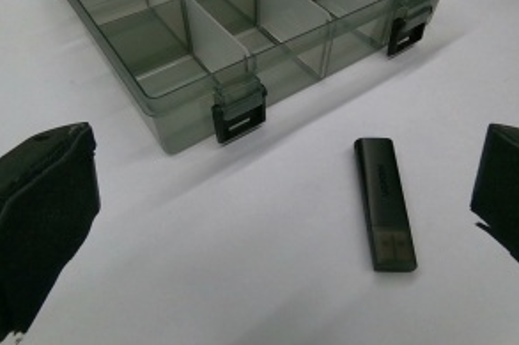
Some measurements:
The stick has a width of 2 cm.
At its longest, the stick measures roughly 6 cm.
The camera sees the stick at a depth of 16 cm.
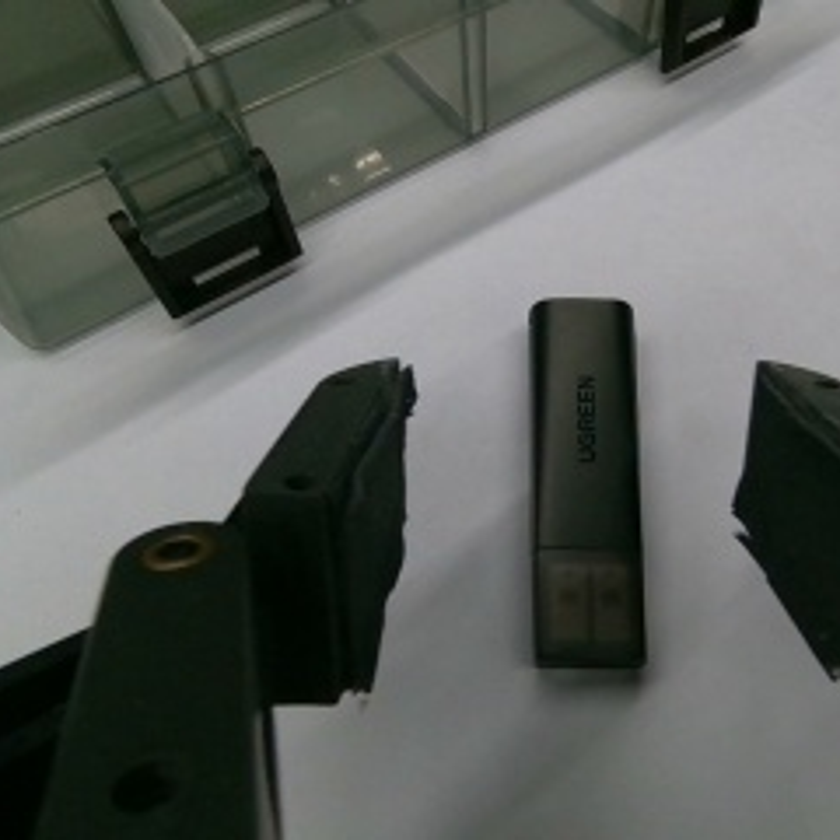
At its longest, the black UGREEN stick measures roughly 6 cm.
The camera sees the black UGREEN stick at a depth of 12 cm.
